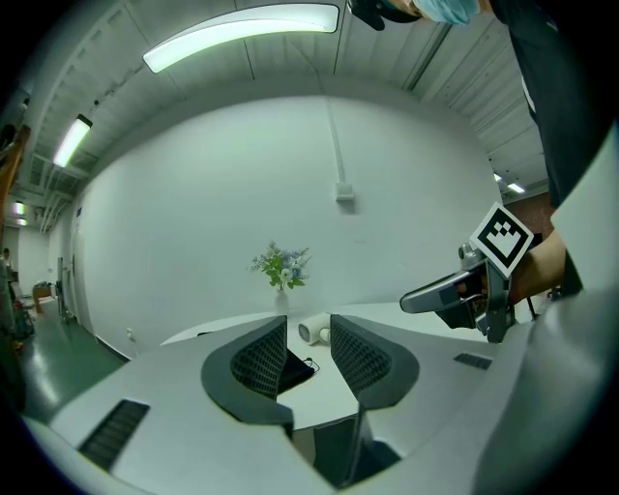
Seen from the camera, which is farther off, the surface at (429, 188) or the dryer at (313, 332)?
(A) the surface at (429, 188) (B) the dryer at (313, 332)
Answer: A
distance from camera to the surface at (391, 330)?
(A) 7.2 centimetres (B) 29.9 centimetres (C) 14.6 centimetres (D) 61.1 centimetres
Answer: A
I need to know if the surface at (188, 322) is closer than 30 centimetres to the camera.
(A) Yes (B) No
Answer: B
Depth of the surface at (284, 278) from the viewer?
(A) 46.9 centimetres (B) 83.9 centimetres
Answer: A
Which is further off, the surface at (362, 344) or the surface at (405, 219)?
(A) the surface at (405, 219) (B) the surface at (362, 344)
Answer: A
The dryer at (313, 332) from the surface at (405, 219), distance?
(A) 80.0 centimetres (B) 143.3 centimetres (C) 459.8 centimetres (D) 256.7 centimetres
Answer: A
